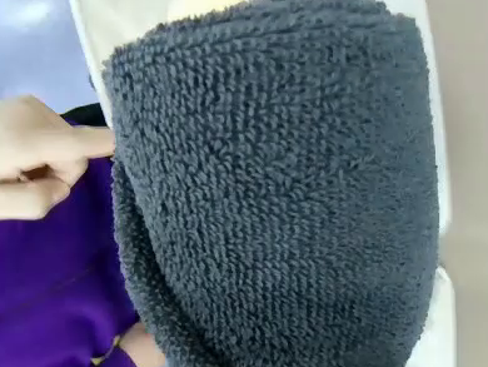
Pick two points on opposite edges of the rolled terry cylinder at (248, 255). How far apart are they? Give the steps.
True span ≈ 6.8 cm
Opposite edges: (122, 265), (438, 241)
Apparent span = sqrt((438 - 122)^2 + (265 - 241)^2) = 317 px
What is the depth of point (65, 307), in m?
0.529
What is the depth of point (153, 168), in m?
0.077
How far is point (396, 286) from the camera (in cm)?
9.1
